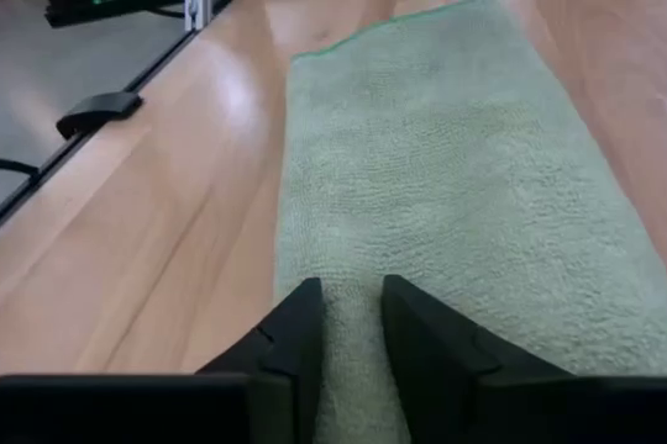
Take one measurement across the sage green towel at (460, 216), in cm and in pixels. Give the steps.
Actual span ≈ 10.8 cm
Endpoints: (276, 260), (614, 180)
Span in pixels = √((614 - 276)² + (260 - 180)²) = 347 px
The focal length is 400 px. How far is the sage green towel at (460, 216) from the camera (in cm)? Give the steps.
Distance = focal length × actual span / span in pixels = 400 × 10.8 / 347 = 12.4 cm
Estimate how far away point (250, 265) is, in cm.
12.8
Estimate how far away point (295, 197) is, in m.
0.140
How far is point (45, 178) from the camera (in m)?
0.196
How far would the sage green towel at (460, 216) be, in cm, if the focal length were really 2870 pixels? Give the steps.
Distance = focal length × actual span / span in pixels = 2870 × 10.8 / 347 = 89.3 cm
